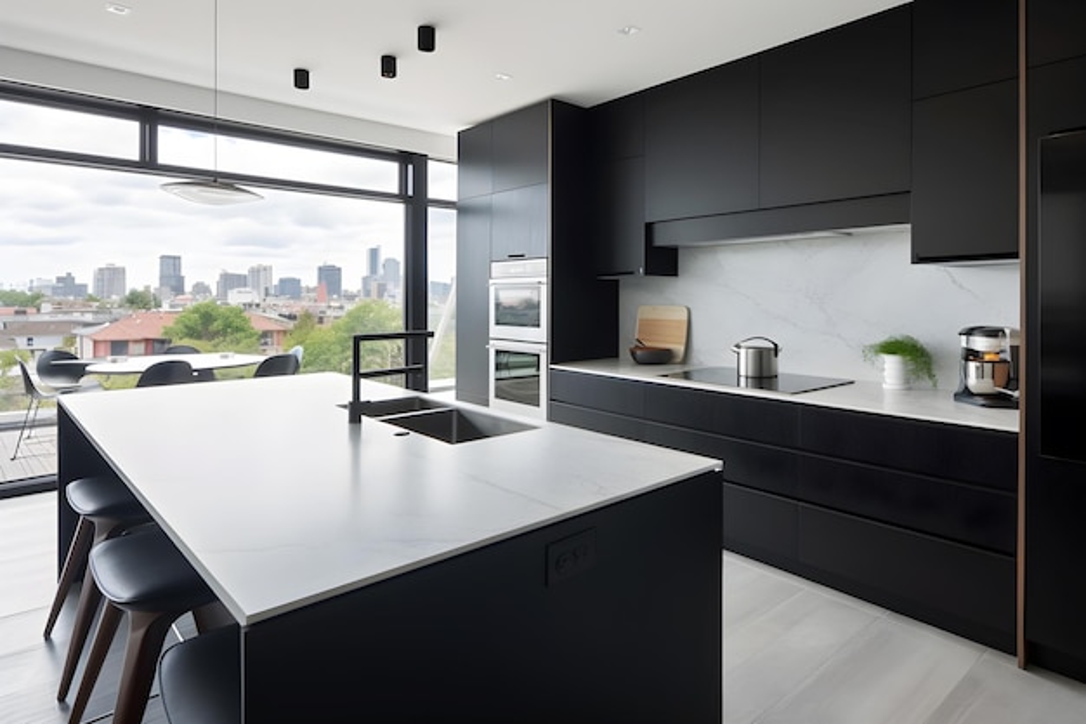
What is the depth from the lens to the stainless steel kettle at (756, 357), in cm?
333.4
